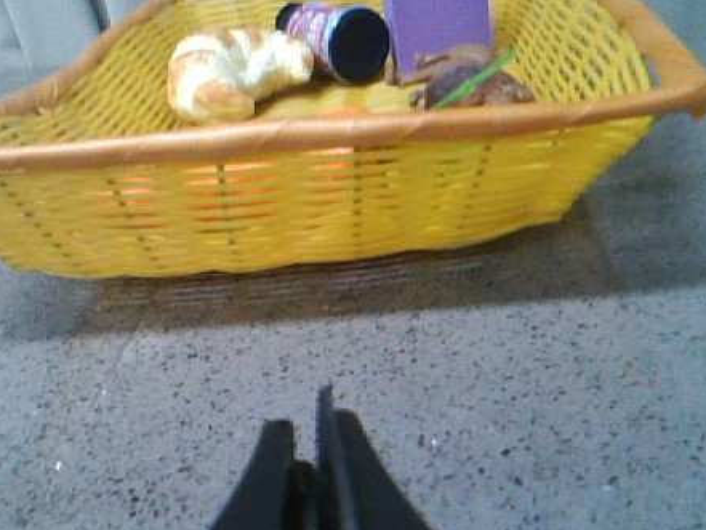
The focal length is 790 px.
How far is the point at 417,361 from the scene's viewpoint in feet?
0.87

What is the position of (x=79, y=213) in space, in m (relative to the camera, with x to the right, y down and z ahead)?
(-0.097, -0.018, 0.272)

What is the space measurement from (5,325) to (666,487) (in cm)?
25.4

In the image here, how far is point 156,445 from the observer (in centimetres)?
24.3

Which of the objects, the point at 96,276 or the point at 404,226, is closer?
the point at 404,226

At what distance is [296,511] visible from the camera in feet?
0.29

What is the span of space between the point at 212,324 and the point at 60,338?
0.06 meters

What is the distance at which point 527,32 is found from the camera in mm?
491

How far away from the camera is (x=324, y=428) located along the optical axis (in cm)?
11.1

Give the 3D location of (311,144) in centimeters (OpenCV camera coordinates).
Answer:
(-1.3, -3.8, 24.6)

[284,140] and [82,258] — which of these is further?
[82,258]

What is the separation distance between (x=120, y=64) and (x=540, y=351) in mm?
341

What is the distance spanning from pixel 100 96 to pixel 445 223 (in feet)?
0.86

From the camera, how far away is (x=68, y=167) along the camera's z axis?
0.25m

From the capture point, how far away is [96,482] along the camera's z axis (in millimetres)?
232

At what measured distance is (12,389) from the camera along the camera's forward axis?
0.28 meters

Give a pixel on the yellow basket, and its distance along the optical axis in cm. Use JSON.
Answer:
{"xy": [272, 184], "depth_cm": 25.9}

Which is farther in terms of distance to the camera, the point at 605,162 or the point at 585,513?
the point at 605,162
